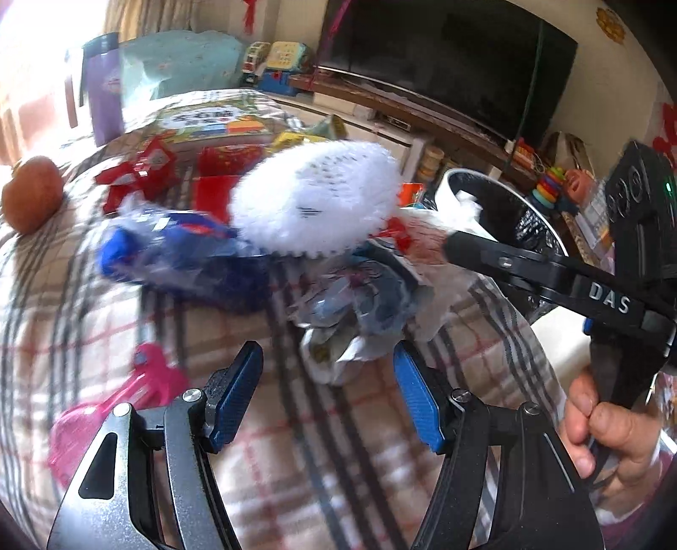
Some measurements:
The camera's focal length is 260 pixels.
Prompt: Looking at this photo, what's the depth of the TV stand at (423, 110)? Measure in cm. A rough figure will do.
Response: 92

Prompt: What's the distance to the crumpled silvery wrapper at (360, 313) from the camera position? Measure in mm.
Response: 111

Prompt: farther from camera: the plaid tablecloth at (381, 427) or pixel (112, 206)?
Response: pixel (112, 206)

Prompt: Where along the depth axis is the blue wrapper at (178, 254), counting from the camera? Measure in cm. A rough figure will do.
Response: 11

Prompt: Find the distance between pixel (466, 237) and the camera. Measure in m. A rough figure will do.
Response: 0.12

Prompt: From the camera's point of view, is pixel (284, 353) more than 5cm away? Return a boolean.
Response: true

